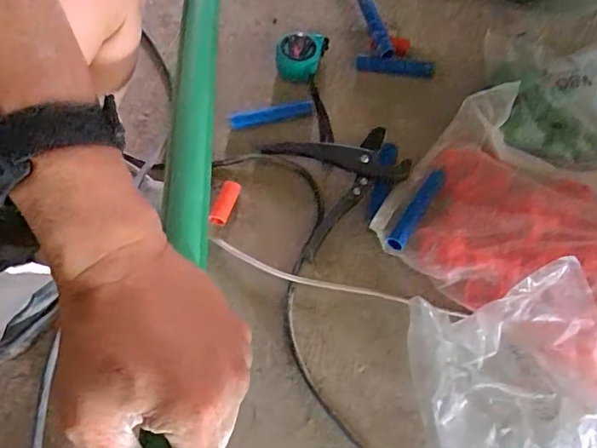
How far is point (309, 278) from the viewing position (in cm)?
56.2

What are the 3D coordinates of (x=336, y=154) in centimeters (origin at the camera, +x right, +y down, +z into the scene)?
(4.7, -8.5, 61.4)

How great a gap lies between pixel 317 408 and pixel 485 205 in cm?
28.1

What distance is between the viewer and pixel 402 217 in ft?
1.841

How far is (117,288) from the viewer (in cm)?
22.3

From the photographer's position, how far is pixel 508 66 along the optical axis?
64.9cm

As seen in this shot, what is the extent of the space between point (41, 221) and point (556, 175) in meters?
0.529

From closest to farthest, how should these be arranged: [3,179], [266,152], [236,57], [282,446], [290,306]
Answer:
[3,179] < [282,446] < [290,306] < [266,152] < [236,57]

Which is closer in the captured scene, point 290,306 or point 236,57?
point 290,306

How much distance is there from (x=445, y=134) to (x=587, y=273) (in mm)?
231

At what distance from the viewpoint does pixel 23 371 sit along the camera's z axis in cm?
54.2

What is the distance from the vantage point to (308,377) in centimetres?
52.4

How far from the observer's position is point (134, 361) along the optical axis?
0.213 meters

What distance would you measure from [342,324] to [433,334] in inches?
4.15

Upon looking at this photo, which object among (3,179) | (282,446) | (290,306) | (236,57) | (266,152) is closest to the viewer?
(3,179)

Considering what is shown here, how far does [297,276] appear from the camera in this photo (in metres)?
0.565

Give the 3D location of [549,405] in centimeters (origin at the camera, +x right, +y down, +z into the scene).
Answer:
(20.7, 15.0, 41.5)

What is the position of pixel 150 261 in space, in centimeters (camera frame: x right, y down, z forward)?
(-7.1, 1.8, 24.0)

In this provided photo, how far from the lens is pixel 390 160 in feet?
1.921

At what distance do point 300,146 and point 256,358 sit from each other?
0.855 feet

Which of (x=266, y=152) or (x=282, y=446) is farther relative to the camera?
(x=266, y=152)

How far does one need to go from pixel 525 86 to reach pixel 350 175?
25.4cm
